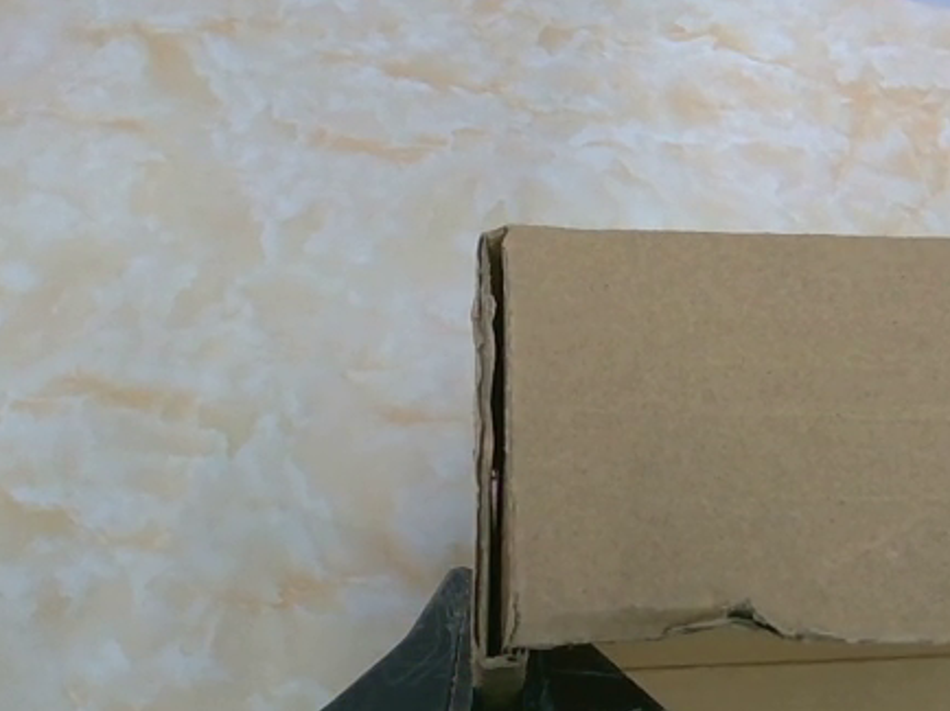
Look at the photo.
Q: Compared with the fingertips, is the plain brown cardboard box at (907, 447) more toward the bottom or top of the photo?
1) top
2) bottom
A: 1
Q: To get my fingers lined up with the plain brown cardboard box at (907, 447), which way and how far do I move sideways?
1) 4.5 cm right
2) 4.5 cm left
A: 1
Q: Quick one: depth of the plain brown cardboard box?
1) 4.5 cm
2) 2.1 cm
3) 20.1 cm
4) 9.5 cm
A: 4
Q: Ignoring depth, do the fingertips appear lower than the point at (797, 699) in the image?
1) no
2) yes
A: 1
